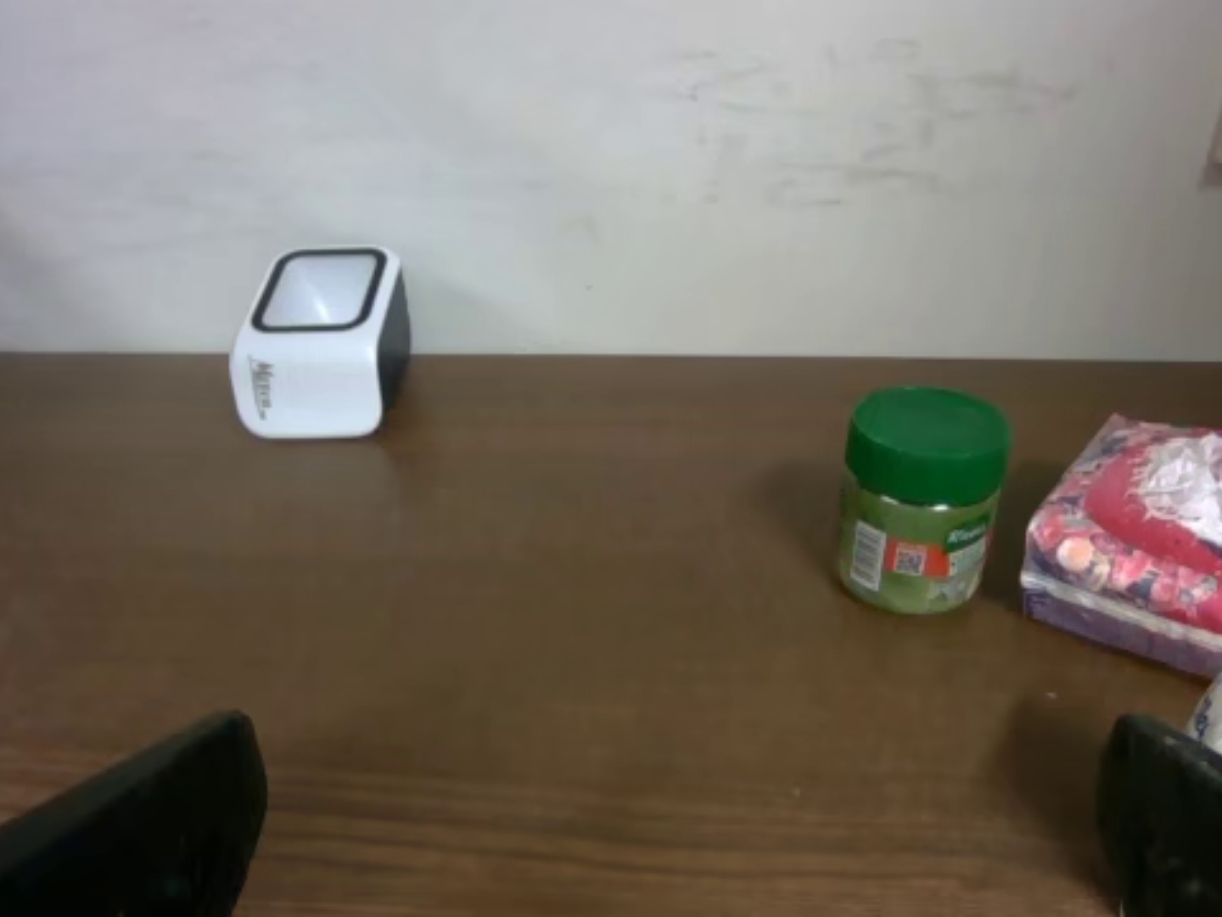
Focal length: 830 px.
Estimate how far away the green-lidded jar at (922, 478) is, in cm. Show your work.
True span: about 9.6 cm
Opposite edges: (900, 609), (937, 391)
Span in pixels = sqrt((937 - 900)^2 + (609 - 391)^2) = 221 px
Depth = focal length * true span / span in pixels = 830 * 9.6 / 221 = 36.1 cm
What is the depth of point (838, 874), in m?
0.26
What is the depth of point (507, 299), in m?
0.62
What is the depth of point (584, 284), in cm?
60.9
